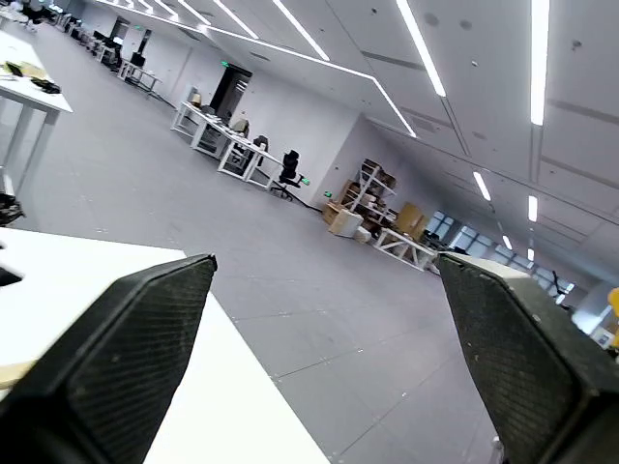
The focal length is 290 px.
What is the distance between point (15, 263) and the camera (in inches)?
19.37

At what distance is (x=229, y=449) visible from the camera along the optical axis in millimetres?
403

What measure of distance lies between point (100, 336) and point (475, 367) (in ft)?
0.29

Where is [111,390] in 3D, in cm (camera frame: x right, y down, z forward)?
(-3.9, 2.7, 5.5)

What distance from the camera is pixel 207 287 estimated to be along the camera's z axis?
9.7cm

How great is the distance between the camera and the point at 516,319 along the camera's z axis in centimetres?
6.2

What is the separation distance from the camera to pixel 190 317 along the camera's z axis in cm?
8.6

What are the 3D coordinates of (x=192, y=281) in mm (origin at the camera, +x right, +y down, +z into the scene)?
(-38, 10, 87)

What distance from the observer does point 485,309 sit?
0.243 ft

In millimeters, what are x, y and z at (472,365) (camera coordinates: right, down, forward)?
(43, 34, 83)

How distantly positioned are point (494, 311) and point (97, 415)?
84mm

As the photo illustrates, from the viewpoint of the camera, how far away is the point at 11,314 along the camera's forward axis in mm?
410

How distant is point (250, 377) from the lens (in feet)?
1.75

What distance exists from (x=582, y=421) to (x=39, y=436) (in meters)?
0.09

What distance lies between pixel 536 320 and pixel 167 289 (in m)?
0.08

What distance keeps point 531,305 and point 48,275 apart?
68.2 centimetres

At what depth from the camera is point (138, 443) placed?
6.3cm
